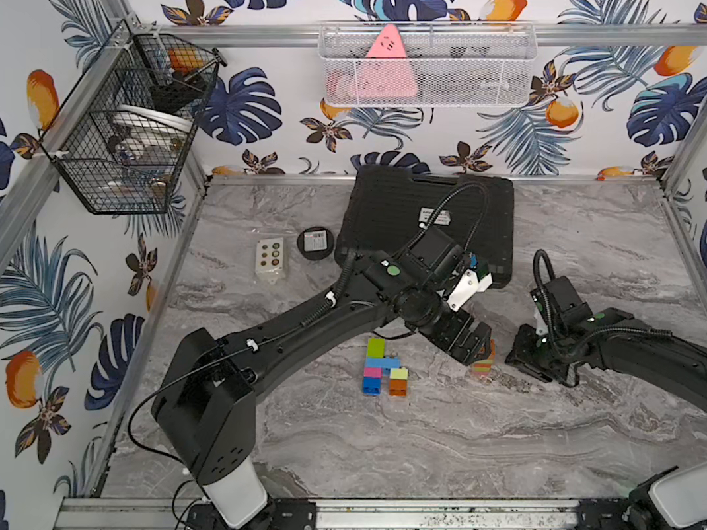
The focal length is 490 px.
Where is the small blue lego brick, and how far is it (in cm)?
(371, 386), 89.3 cm
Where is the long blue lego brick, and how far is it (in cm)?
(380, 360), 91.9 cm
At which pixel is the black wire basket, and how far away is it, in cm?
(120, 145), 85.2 cm
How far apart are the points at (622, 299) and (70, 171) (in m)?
1.022
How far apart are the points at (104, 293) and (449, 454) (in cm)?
66.3
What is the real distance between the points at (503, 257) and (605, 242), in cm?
29.2
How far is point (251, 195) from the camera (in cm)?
120.9
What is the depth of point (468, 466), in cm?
82.5
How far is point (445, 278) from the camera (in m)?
0.669
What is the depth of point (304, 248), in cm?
108.1
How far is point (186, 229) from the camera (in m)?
1.205
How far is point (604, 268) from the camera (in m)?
1.081
